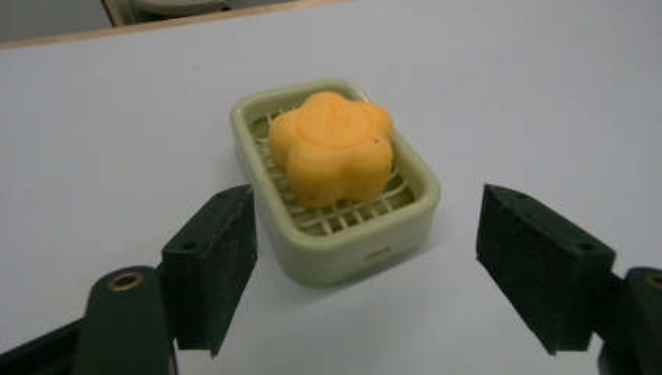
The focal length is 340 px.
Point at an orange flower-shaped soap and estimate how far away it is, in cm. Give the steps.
Pixel: (330, 136)
Opposite edges: (271, 152), (391, 146)
Apparent span = sqrt((391 - 271)**2 + (152 - 146)**2) = 120 px
Physical span ~ 6.0 cm
Distance = focal length * physical span / apparent span = 340 * 6.0 / 120 = 17.0 cm
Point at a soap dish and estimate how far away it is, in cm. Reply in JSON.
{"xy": [334, 239], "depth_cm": 14.7}
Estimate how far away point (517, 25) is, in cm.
37.0
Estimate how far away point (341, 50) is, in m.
0.318
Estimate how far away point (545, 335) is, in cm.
7.3
